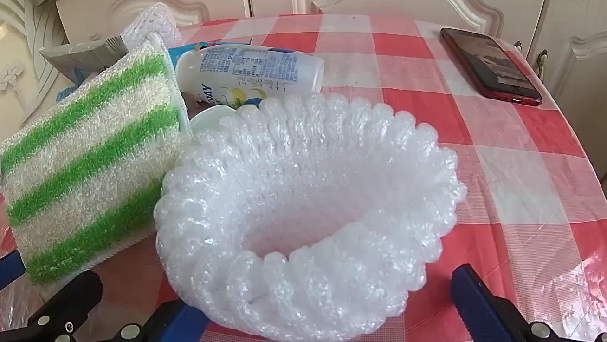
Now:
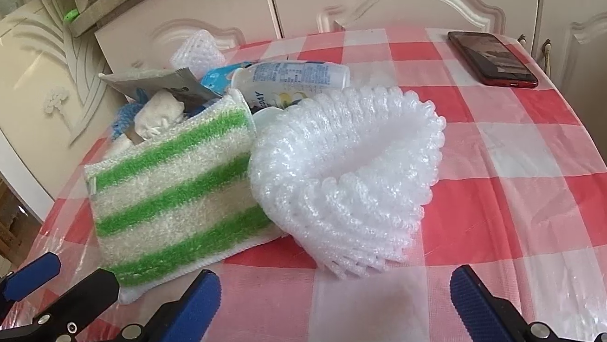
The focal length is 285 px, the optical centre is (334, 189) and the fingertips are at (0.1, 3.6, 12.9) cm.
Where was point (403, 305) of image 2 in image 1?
out of view
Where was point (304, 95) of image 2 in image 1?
[262, 94]
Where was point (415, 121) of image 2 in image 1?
[412, 169]
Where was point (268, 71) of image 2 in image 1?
[220, 59]
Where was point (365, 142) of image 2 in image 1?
[339, 182]
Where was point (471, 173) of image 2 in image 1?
[469, 216]
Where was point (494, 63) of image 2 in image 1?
[495, 72]
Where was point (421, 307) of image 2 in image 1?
out of view
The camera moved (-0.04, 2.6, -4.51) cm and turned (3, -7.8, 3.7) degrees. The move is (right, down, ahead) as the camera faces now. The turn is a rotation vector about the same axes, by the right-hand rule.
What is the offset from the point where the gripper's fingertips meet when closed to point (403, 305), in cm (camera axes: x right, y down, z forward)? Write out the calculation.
Same point in image 1: out of view, so can't triangulate
Depth ~ 12.6 cm
Right of the camera ~ 3.3 cm
Down from the camera ~ 5.6 cm
Offset = (right, down, depth) - fingertips = (3.3, 5.6, 12.6) - (0.1, 3.6, 12.9) = (3.2, 2.0, -0.3) cm
Is that point where the fingertips would close? maybe
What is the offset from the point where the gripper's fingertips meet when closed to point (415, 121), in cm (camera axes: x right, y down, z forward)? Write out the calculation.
Same point in image 1: (412, 169)
Lens distortion: small
Without the rotation = (412, 169) rotated by (-3, 7.8, -3.7) degrees = (454, 177)
Parallax in y = 177 - 121 = 56 px
Pixels from centre = 177 - 189 = -12 px
Depth = (focal length * move down - pixels from centre * move ahead) / parallax = (285 * 2.6 - (-12) * (-4.51)) / 56 = (741 - 54.12) / 56 = 686.88 / 56 = 12.3 cm
Right of the camera ~ 3.6 cm
Down from the camera ~ -3.1 cm
Offset = (right, down, depth) - fingertips = (3.6, -3.1, 12.3) - (0.1, 3.6, 12.9) = (3.5, -6.7, -0.6) cm
Is that point where the fingertips would close? no
